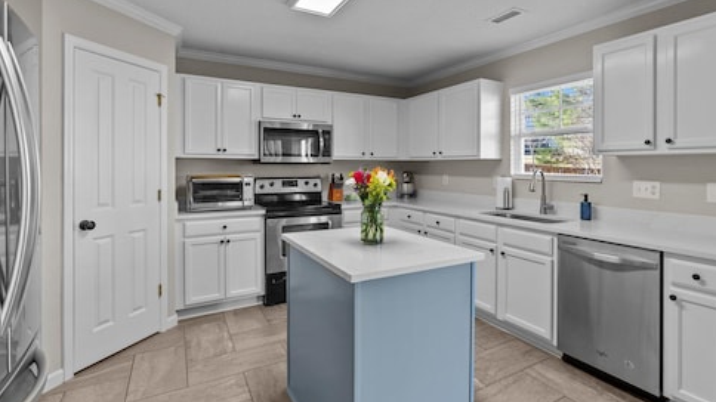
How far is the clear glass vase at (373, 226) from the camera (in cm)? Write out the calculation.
Opposite edges: (372, 203), (371, 244)
Physical size: about 21.5 cm
Size in the image = sqrt((372 - 371)^2 + (244 - 203)^2) = 41 px
Focal length: about 400 px
Distance = focal length * physical size / size in the image = 400 * 21.5 / 41 = 209.8 cm
